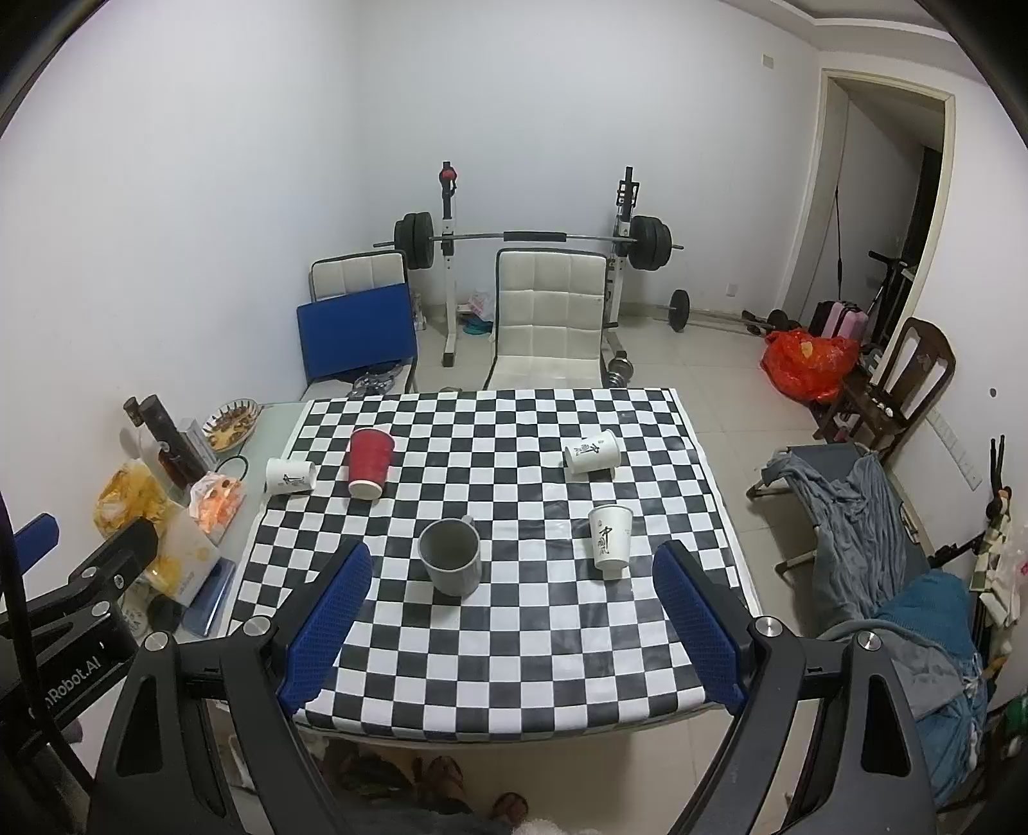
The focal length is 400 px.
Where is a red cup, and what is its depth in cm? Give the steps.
Pixel: (369, 444)
Opposite edges: (359, 499), (375, 428)
Apparent size = √((375 - 359)² + (499 - 428)²) = 73 px
Real size ≈ 13.3 cm
Distance = focal length × real size / apparent size = 400 × 13.3 / 73 = 72.9 cm
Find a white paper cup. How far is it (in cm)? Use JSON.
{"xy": [611, 520], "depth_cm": 59.4}
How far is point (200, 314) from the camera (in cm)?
75.9
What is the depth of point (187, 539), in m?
0.498
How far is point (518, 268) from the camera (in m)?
1.344
